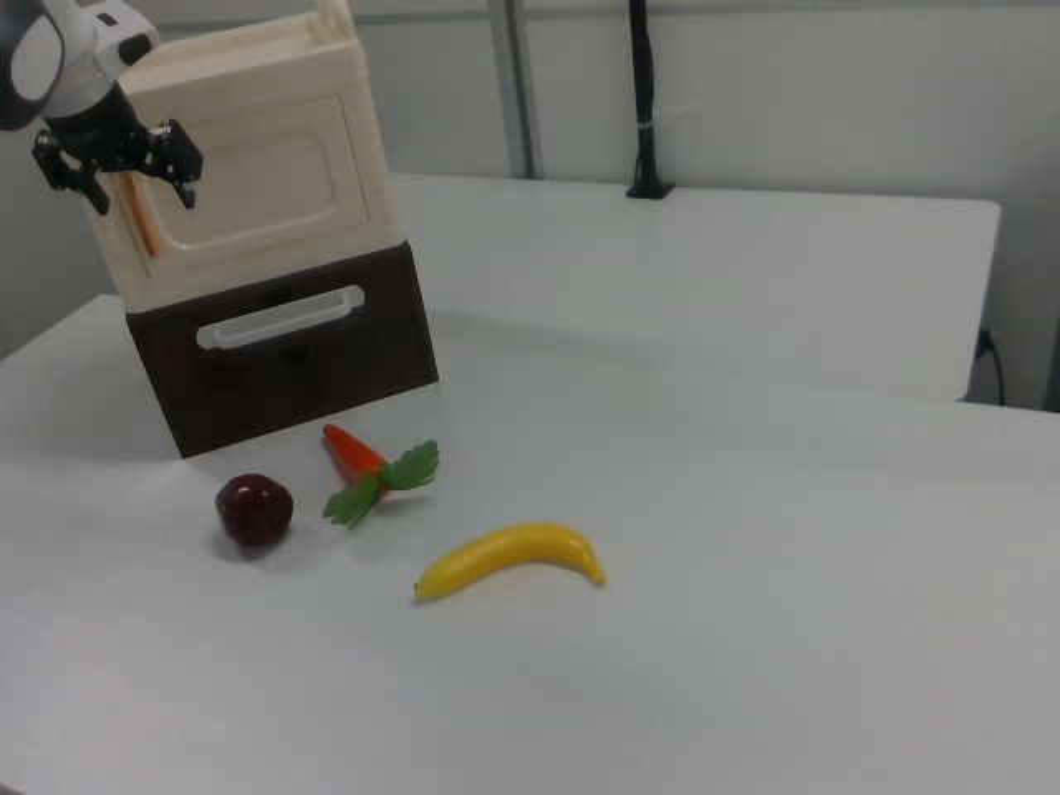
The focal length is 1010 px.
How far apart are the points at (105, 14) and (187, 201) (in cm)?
19.8
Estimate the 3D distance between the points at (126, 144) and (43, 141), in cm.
8.3
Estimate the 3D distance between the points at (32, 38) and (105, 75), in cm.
12.2
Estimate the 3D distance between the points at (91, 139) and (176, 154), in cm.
7.9
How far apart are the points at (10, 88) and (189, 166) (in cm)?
24.2
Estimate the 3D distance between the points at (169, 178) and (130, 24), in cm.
15.7
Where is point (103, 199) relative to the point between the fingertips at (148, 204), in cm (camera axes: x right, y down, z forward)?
-4.5, -0.4, -0.6
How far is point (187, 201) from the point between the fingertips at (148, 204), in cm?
5.1
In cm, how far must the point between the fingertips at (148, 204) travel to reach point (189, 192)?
5.7
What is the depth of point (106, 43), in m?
0.876
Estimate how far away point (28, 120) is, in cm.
79.2
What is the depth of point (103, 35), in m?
0.881
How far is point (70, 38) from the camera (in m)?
0.842
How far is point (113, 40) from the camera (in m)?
0.880
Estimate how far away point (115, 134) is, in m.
0.932
